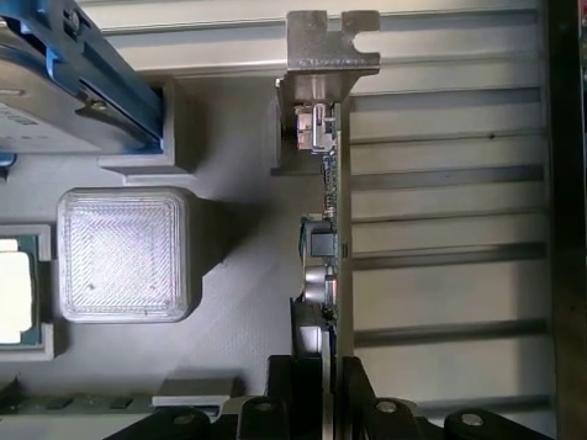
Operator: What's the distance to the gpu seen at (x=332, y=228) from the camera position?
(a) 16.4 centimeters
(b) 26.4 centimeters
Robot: (a)
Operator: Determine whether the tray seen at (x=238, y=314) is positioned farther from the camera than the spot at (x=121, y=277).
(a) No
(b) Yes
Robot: (b)
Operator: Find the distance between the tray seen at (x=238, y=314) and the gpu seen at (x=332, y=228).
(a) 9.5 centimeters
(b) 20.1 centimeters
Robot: (a)
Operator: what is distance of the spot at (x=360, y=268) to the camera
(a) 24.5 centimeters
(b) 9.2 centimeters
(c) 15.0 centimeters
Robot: (a)
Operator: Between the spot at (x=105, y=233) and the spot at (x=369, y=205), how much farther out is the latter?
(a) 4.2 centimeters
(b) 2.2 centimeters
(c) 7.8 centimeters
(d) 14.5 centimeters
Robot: (d)
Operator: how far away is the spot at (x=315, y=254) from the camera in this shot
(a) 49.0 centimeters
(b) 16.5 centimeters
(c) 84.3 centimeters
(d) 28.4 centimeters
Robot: (b)
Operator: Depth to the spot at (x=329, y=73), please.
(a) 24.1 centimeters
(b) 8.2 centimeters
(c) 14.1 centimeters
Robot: (c)
